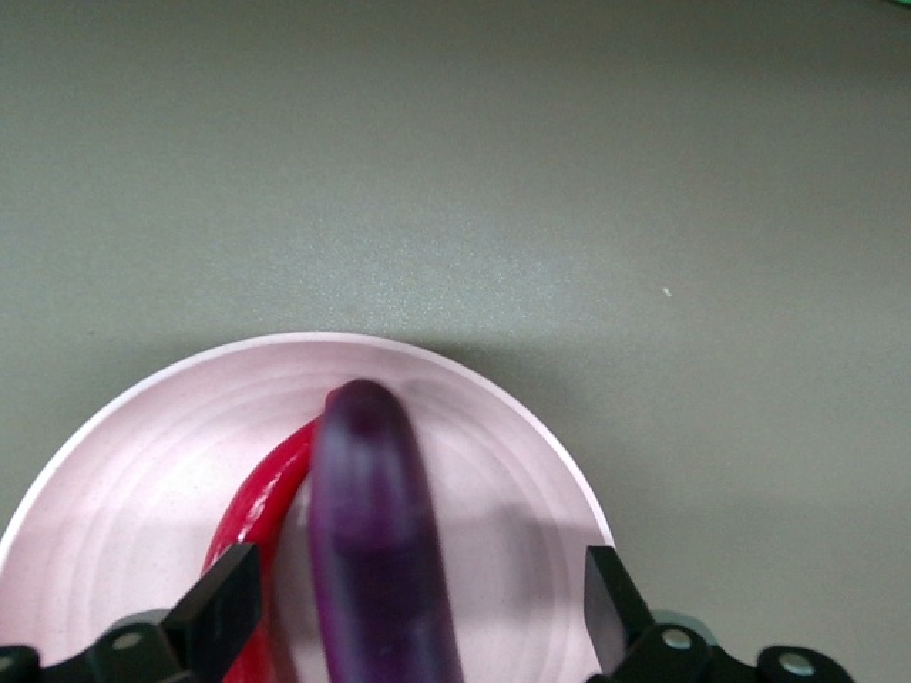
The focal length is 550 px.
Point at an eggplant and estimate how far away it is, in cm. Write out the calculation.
Pixel: (377, 539)
Opposite edges: (308, 548), (436, 526)
Span in pixels = sqrt((436 - 308)^2 + (548 - 526)^2) = 130 px
Actual span: about 4.0 cm
Depth = focal length * actual span / span in pixels = 550 * 4.0 / 130 = 16.9 cm
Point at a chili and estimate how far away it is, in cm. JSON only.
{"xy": [264, 500], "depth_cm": 17.7}
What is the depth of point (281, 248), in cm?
19.3
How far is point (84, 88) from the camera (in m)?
0.188
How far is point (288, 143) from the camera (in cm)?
19.4
